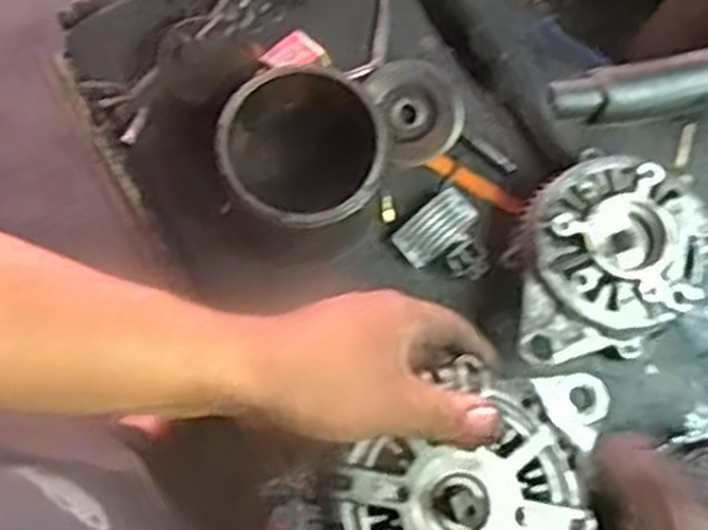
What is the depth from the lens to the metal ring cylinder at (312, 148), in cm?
63.0
